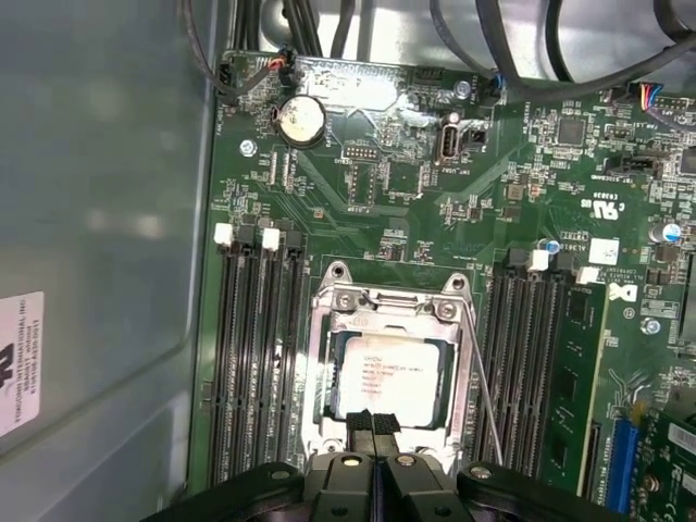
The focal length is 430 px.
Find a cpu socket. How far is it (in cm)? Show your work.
Location: (386, 309)
Endpoints: (308, 357), (469, 372)
Size in the image = sqrt((469 - 308)^2 + (372 - 357)^2) = 162 px
True size ≈ 7.6 cm
Depth = focal length * true size / size in the image = 430 * 7.6 / 162 = 20.2 cm
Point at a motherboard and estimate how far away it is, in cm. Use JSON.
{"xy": [413, 197], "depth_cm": 20.0}
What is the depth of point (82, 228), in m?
0.112
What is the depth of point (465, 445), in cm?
20.6
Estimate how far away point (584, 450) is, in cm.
17.3
